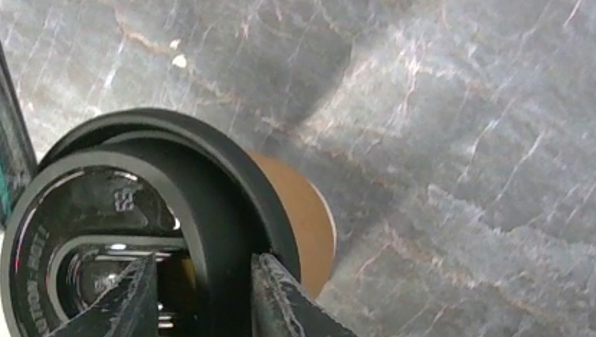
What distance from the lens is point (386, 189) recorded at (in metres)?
0.234

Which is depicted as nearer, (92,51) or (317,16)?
(317,16)

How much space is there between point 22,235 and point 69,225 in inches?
0.59

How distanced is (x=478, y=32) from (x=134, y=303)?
0.534 feet

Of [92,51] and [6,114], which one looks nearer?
[6,114]

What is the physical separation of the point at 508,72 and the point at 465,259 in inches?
2.57

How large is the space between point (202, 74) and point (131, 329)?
0.567 ft

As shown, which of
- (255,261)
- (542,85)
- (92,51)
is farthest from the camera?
(92,51)

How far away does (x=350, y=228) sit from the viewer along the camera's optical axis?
0.238 metres

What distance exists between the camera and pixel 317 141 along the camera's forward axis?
241mm

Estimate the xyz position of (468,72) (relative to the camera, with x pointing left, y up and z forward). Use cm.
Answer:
(-5.7, 3.2, 22.4)

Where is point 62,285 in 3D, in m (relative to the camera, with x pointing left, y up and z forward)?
(0.060, -0.030, 0.152)

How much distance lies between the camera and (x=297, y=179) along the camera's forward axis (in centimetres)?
22.9

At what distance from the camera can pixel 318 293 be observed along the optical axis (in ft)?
0.769

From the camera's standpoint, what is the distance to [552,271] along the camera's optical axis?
0.715 ft

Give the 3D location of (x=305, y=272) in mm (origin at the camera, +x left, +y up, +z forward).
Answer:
(-2, -32, 191)

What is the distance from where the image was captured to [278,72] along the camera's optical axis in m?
0.245

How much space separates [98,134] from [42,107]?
0.138 meters

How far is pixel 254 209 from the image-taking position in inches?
5.81

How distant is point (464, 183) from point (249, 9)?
10.5 cm

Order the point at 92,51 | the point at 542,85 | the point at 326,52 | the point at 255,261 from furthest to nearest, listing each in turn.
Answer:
the point at 92,51 > the point at 326,52 > the point at 542,85 > the point at 255,261

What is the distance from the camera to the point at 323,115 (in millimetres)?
240
